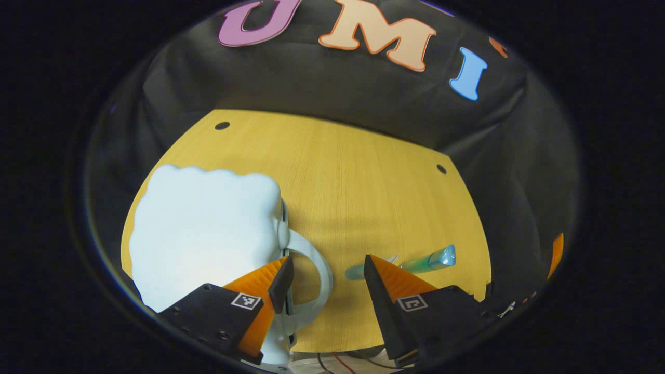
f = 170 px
Depth estimate for pixel <435, 223>, please.
=> 39.7cm
Identify whichever of pixel <265, 244> and pixel <460, 243> lies farther from the camera.
=> Pixel <460, 243>
Tell me how far into the scene pixel <198, 228> sits, measured from the camera.
=> 13.4cm
